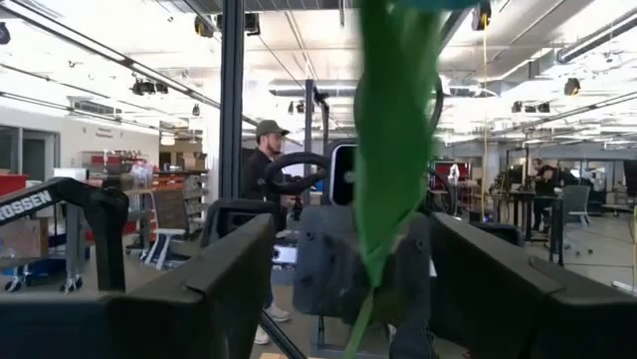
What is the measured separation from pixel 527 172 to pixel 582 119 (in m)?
1.108

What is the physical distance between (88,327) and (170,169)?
542.2 centimetres

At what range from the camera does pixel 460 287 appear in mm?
88

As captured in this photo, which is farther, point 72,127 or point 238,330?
point 72,127

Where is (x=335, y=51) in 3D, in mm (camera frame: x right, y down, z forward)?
(262, -1765, 4512)

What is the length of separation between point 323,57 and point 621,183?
15.146ft

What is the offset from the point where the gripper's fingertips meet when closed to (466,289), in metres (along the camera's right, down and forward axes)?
(0.029, 0.011, -0.024)

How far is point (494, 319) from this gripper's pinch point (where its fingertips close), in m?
0.048

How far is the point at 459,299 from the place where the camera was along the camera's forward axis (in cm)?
8.8

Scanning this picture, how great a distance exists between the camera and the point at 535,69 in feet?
15.188

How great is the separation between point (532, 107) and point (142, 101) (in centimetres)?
602.7

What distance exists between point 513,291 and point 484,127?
5571 mm

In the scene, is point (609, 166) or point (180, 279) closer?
point (180, 279)

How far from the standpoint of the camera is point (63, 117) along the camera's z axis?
179.92 inches

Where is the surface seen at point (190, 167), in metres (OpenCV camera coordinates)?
(-1.976, -0.174, 5.052)

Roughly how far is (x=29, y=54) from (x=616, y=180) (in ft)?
27.324

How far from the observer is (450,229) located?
3.66 inches

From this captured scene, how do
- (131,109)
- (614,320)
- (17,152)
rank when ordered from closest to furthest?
(614,320) → (17,152) → (131,109)

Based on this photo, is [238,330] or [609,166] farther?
[609,166]

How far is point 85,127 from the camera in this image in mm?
4706

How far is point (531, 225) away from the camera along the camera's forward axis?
4.865 meters

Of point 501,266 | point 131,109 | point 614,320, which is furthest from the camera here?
point 131,109

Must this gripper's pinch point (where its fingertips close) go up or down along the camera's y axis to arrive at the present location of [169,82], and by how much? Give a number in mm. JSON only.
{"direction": "up", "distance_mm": 1513}

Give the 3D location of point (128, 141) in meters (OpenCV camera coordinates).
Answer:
(-2.937, -0.577, 5.026)

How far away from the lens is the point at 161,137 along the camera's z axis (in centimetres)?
514.4

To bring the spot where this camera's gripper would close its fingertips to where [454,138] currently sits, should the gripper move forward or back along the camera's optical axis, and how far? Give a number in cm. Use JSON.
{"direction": "forward", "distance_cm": 489.9}

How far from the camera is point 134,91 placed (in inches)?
196.34
